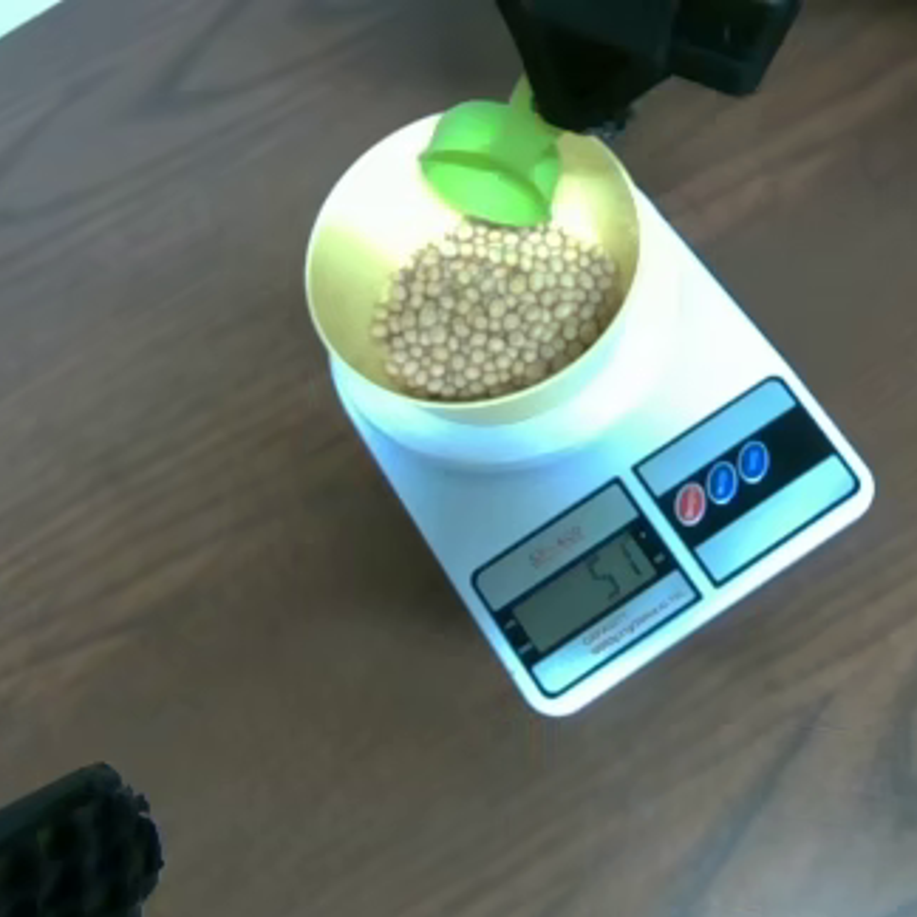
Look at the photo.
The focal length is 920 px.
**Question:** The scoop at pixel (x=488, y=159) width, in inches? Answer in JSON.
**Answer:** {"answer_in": 1.7}

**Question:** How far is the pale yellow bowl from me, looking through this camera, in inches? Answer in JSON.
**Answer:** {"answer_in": 13.6}

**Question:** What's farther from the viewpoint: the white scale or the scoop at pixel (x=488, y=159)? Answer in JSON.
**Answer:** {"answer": "white scale"}

